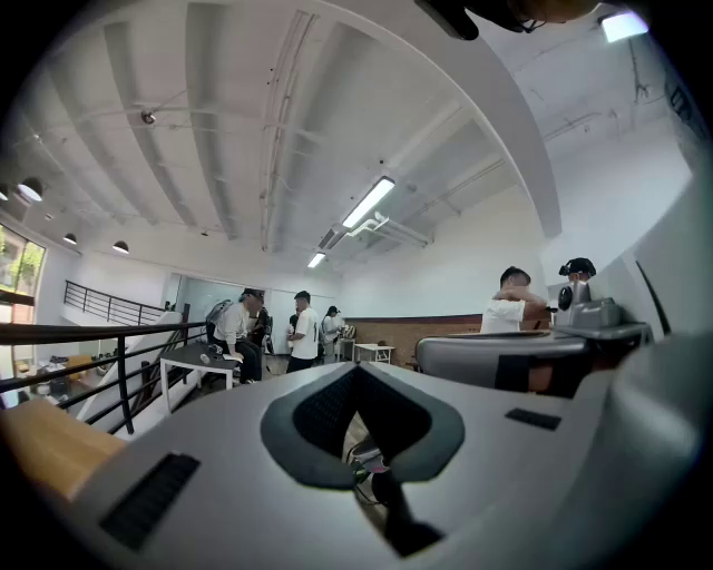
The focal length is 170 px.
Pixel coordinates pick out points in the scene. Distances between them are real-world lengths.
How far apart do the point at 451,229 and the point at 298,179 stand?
259.4 cm

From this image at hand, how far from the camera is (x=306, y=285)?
5338 mm

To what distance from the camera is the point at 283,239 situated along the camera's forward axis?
4.386 metres

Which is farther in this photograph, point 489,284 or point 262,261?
point 262,261

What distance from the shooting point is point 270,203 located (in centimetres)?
271.2

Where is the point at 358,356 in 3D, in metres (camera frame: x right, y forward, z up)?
(0.121, 4.105, -1.975)

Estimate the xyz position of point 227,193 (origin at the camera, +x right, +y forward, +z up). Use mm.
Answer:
(-2459, 2604, 1720)

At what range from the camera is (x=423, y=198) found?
7.503 feet

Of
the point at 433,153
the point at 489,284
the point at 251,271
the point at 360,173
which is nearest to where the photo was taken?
the point at 433,153

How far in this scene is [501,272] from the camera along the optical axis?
5.605 ft

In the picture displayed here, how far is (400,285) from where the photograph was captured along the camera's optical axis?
3.355 meters

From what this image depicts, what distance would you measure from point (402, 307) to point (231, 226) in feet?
15.637

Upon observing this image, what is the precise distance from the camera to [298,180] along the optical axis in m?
2.367

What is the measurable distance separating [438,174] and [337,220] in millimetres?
2082

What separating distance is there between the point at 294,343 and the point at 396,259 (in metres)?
2.620

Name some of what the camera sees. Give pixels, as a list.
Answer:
- railing (100, 334)

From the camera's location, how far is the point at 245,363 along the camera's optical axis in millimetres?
1729

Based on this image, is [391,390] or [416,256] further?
[416,256]
